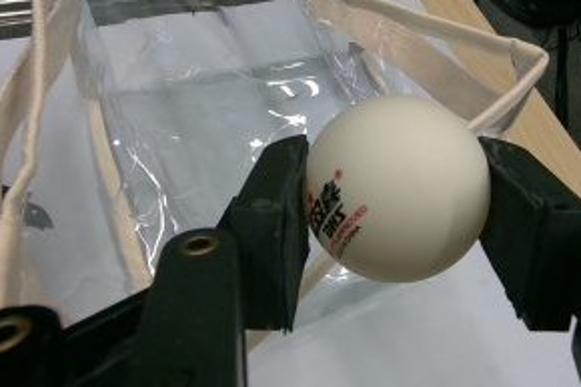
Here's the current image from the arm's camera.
[INFO] the white table tennis ball at column 395, row 195 real width: 4cm
[INFO] further back: the white table tennis ball at column 395, row 195 or the bag at column 189, row 61: the bag
[INFO] distance between the white table tennis ball at column 395, row 195 and the bag at column 189, row 61: 34cm
